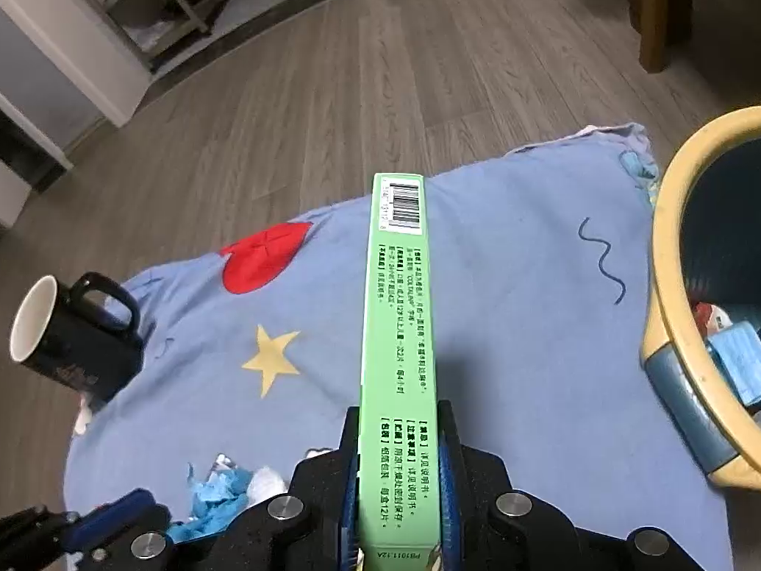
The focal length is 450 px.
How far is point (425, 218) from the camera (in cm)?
14.6
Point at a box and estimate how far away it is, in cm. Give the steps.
Position in the image: (398, 392)
Opposite edges: (361, 383), (434, 382)
Size in the image = √((434 − 361)² + (383 − 382)²) = 73 px
Real size ≈ 1.8 cm
Distance = focal length × real size / size in the image = 450 × 1.8 / 73 = 11.1 cm
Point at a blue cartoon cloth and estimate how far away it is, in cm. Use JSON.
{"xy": [537, 235], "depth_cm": 26.6}
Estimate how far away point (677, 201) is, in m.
0.214
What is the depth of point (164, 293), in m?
0.376
